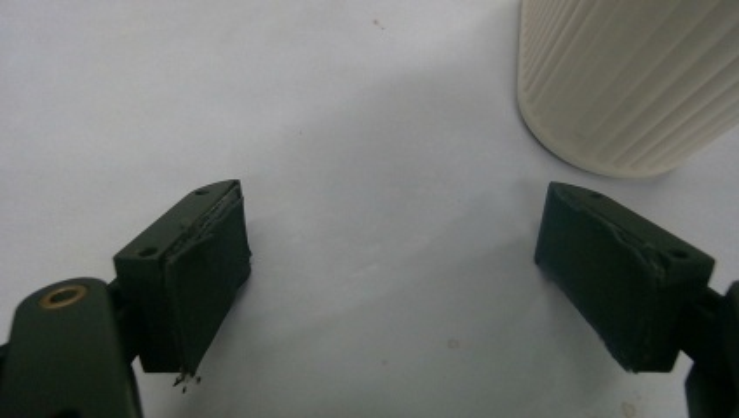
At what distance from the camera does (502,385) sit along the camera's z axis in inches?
3.63

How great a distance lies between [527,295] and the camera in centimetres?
10.1

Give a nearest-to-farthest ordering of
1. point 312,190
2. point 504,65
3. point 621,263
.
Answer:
point 621,263
point 312,190
point 504,65

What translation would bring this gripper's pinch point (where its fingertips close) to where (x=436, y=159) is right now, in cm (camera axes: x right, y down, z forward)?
(1.1, -1.7, 0.6)

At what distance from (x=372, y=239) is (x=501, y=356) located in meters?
0.045

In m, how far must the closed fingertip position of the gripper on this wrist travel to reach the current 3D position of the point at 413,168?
0.016

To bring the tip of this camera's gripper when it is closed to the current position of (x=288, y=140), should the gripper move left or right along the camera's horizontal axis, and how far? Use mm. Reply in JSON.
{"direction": "left", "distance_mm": 36}

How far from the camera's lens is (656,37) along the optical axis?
8.1cm

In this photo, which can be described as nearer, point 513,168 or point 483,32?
point 513,168

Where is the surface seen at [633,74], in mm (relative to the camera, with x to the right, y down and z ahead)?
(63, -32, 89)

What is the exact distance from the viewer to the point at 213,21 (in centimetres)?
14.1

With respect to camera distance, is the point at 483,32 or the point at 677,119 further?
the point at 483,32

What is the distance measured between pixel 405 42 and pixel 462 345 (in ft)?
0.344

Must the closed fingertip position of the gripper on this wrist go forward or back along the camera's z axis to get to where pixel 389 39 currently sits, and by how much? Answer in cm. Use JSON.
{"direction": "forward", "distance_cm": 2.7}

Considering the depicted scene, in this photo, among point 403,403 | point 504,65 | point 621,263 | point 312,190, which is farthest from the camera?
point 504,65

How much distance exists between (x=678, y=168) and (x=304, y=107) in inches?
4.75

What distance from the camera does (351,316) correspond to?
0.098 metres

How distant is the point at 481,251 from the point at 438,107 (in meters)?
0.051

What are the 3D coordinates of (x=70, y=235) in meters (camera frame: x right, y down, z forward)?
(-0.084, 0.008, 0.106)

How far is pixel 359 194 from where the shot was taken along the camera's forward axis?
0.113 m

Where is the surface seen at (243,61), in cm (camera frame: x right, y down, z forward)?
(-4.5, -5.2, 13.3)

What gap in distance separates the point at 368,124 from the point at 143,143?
71 millimetres

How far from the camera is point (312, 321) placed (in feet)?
0.321

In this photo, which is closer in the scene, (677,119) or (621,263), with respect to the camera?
(621,263)

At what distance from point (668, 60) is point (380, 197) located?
75 millimetres

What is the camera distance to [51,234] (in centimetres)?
10.6

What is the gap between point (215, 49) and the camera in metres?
0.135
